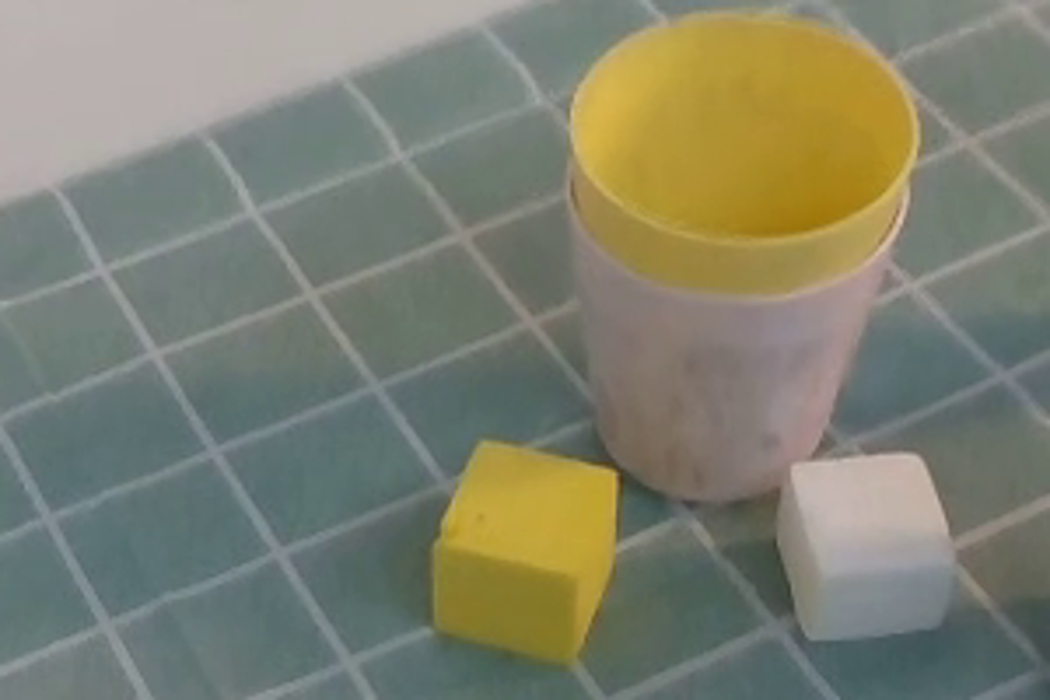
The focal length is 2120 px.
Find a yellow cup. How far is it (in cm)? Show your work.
Pixel: (743, 145)
Edges: (575, 155), (915, 155)
Apparent size = 915 - 575 = 340 px
Physical size ~ 7.7 cm
Depth = focal length * physical size / apparent size = 2120 * 7.7 / 340 = 48.0 cm
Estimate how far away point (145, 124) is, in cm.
65.7
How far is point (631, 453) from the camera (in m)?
0.54
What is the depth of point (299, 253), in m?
0.62
